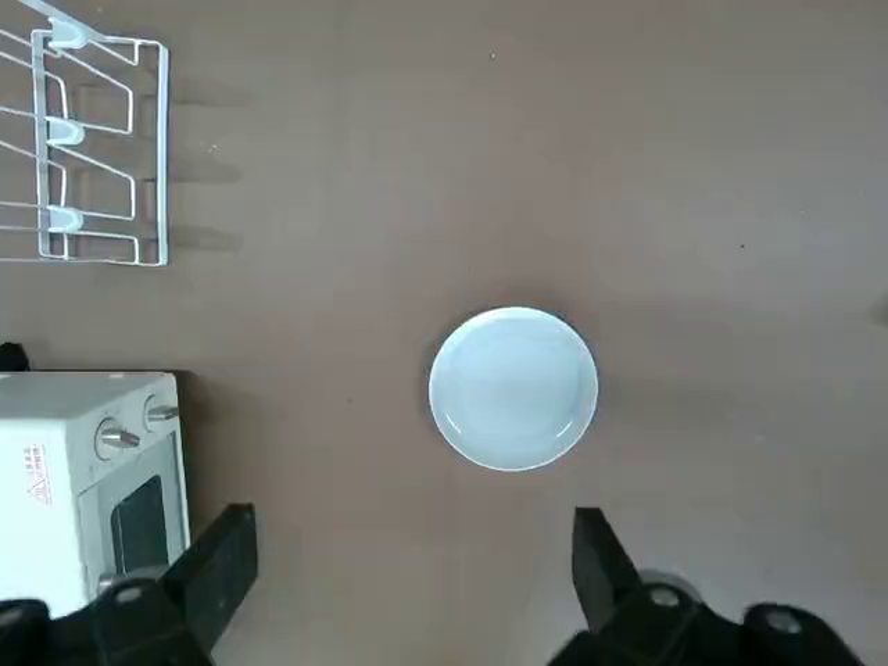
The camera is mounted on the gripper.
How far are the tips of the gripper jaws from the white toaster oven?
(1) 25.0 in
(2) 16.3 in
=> 2
